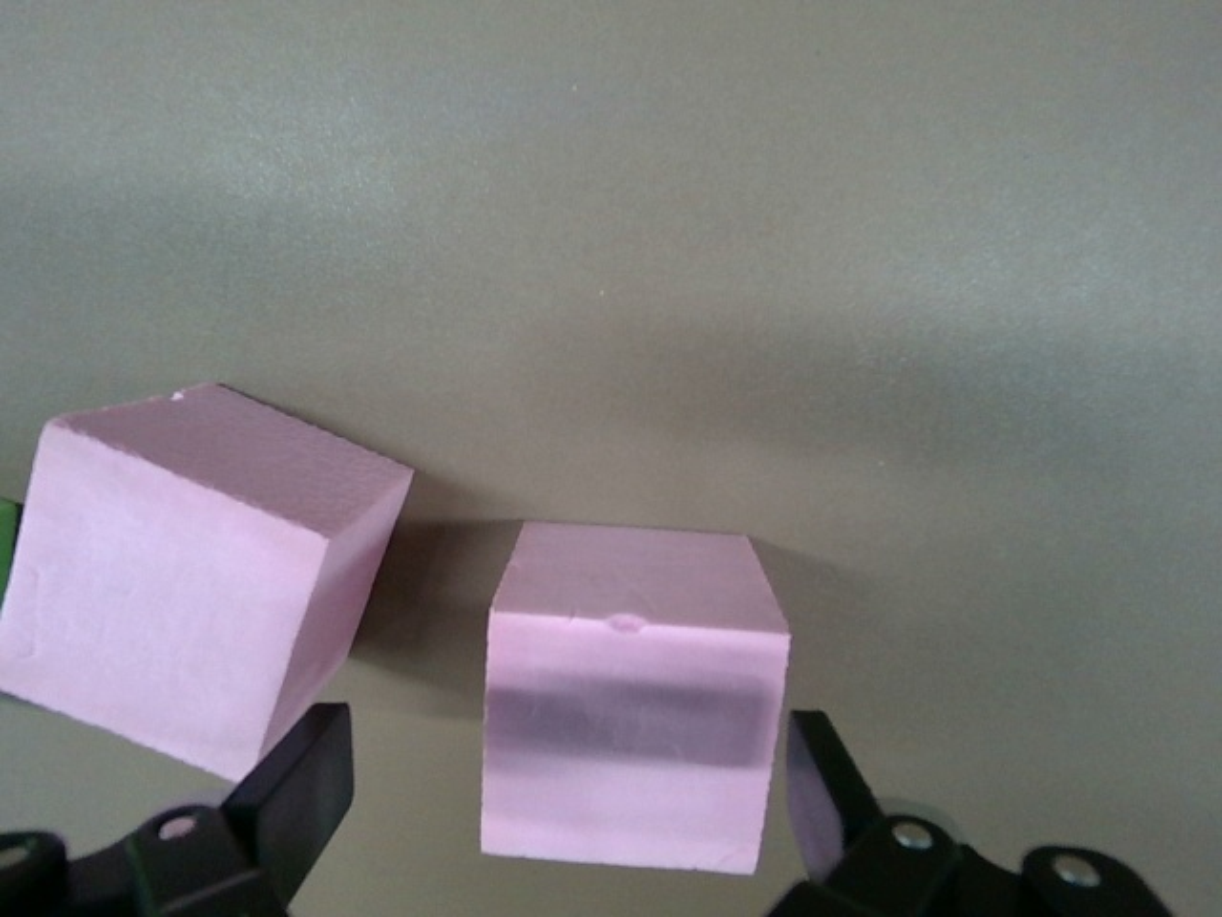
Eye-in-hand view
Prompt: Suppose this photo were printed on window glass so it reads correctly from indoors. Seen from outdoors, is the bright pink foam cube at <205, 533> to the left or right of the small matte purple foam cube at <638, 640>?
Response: right

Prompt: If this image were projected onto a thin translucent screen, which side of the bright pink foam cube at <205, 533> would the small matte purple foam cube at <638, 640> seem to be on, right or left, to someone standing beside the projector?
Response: right

